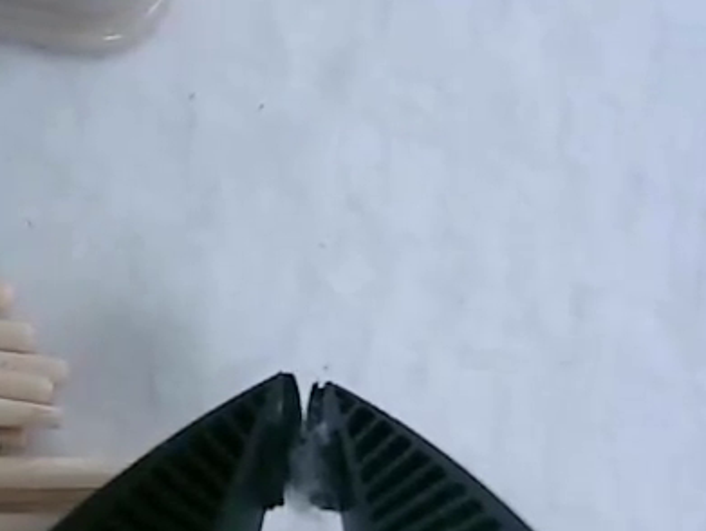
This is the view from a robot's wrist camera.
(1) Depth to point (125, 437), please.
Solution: About 161 millimetres.
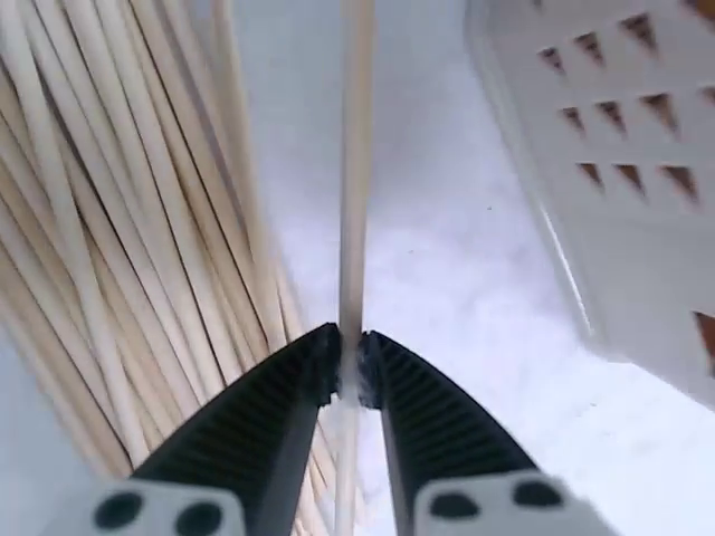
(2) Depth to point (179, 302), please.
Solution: About 165 millimetres.
